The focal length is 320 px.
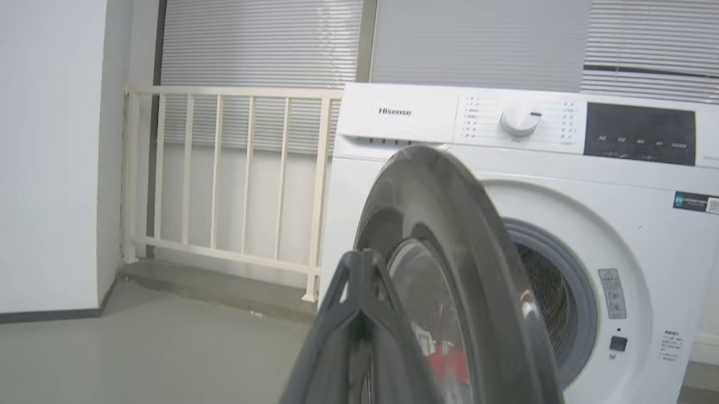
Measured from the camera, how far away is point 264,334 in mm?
1170

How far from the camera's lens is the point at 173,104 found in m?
1.478

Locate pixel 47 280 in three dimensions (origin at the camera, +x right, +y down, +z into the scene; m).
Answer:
(-1.111, 0.279, 1.108)

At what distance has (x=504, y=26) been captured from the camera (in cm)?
116.3

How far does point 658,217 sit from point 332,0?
133.2 cm

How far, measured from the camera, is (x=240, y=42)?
143.3 cm

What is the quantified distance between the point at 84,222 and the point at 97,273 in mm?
198

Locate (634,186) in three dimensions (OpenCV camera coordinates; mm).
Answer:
(390, -23, 430)

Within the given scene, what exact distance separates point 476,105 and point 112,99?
140.6 centimetres

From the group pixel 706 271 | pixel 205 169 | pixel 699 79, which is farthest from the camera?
pixel 205 169

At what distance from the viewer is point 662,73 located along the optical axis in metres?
1.046

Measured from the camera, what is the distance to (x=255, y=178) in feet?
4.610

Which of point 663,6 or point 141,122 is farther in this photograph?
point 141,122

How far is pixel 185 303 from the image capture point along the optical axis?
1.335 m

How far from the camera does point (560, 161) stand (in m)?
0.462

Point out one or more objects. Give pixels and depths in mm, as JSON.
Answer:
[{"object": "cream railing", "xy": [227, 171], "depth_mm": 1432}, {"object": "white wall", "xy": [27, 139], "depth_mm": 1057}]

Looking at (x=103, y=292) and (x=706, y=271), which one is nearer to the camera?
(x=706, y=271)

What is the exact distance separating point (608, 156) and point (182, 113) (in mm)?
1578
